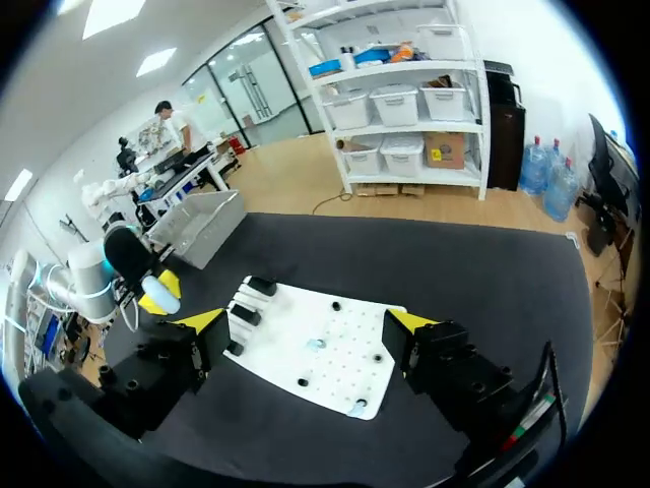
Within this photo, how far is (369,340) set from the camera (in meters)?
0.251

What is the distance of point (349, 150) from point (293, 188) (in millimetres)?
891

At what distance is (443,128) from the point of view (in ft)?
3.457

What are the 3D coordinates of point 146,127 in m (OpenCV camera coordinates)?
(-3.290, -2.177, 2.896)

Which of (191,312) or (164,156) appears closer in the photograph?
(191,312)

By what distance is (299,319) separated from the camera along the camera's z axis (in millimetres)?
308

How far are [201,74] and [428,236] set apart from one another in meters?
4.920

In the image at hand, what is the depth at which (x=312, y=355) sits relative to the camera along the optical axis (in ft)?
0.855

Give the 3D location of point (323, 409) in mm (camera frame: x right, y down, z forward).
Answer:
(14, 215, 205)

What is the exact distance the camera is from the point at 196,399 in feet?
0.809

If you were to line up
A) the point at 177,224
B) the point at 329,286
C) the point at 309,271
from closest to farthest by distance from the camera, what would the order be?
1. the point at 329,286
2. the point at 309,271
3. the point at 177,224

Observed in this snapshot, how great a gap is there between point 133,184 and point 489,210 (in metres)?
2.762

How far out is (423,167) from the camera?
4.818 ft

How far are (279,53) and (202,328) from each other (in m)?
3.846

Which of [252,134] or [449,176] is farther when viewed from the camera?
[252,134]

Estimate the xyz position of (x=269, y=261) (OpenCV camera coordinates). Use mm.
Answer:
(-87, 51, 433)

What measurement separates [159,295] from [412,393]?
0.315 meters

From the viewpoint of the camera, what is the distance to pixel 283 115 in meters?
3.461

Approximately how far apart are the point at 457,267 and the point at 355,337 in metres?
0.188

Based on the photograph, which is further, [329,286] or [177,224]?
[177,224]

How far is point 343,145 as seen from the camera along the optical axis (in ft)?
4.852

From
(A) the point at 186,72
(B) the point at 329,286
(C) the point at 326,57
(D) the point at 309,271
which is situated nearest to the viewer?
(B) the point at 329,286

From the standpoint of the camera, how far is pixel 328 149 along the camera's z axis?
2729 mm
